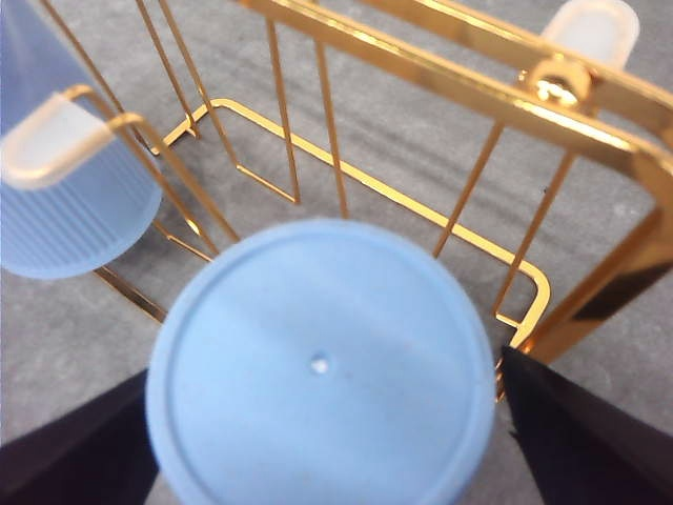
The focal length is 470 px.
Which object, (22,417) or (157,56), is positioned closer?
(22,417)

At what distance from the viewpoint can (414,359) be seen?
8.4 cm

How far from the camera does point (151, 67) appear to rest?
0.32 m

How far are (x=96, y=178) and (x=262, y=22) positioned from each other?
20.0cm

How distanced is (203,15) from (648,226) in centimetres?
34.3

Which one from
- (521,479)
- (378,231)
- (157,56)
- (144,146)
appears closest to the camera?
(378,231)

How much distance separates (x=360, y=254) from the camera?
3.70 inches

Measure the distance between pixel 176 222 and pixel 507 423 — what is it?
0.642 feet

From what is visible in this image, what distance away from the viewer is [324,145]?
0.28m

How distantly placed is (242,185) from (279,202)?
0.03 meters

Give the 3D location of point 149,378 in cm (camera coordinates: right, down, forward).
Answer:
(-3.4, 2.2, 8.3)

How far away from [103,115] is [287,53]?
18.8 cm

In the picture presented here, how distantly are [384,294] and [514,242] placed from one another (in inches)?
6.85

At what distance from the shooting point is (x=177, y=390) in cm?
8.2

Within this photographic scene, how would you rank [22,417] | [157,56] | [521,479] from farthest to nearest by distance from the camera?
[157,56] > [22,417] > [521,479]

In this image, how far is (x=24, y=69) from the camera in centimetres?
14.9

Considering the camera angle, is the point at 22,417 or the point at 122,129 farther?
the point at 22,417

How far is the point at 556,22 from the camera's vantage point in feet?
0.36

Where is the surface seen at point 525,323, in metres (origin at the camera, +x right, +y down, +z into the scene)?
(0.084, 0.034, 0.223)

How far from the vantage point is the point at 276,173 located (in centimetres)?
27.3

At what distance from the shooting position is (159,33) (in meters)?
0.33

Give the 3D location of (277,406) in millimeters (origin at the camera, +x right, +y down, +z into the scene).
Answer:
(-12, 26, 81)

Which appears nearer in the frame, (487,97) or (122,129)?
(487,97)
